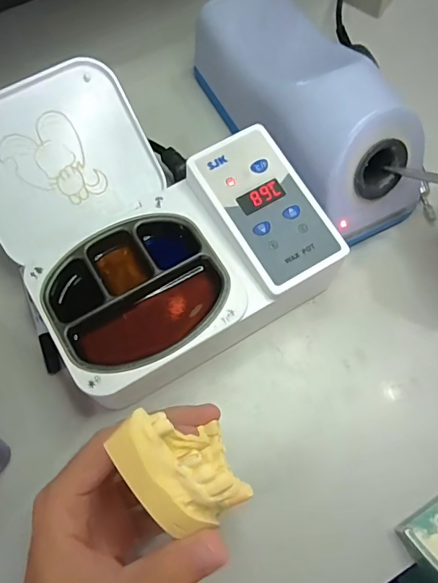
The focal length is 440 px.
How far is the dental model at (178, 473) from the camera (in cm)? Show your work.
Edge pixels: (138, 408), (217, 526)
Real span ≈ 6.7 cm
Span in the image = sqrt((217 - 138)^2 + (526 - 408)^2) = 142 px
Depth = focal length * real span / span in the image = 440 * 6.7 / 142 = 20.8 cm
